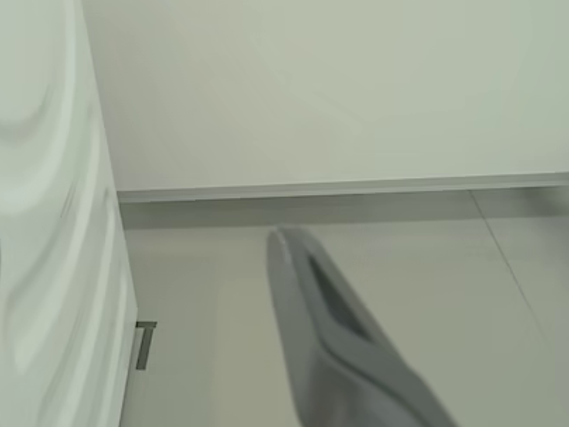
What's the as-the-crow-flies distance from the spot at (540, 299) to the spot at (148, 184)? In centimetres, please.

Straight line: 51.6 cm.

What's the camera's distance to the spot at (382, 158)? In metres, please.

Maybe 0.987 m.

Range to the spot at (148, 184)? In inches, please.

I'd estimate 38.4 in.

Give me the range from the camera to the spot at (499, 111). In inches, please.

38.1 in from the camera.

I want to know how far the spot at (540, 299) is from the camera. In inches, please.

Maybe 36.7 in.

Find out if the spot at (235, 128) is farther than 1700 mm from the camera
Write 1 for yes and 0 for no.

0

